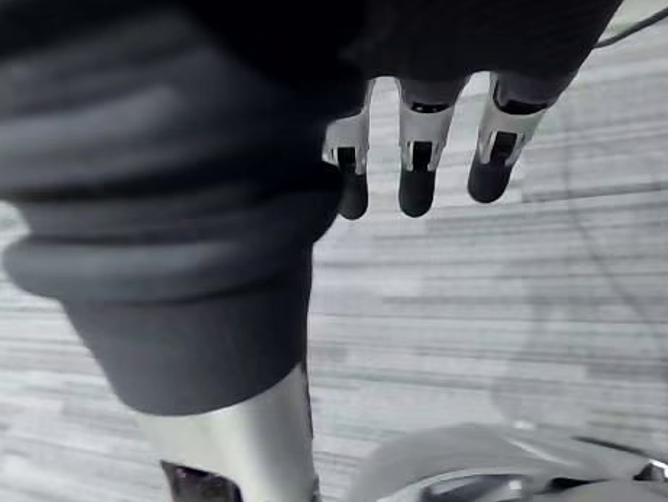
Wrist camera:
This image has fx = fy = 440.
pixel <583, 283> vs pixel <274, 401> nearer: pixel <274, 401>
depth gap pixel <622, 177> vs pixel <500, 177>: 439 mm
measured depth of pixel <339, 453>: 607 mm
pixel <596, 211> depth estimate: 593 mm
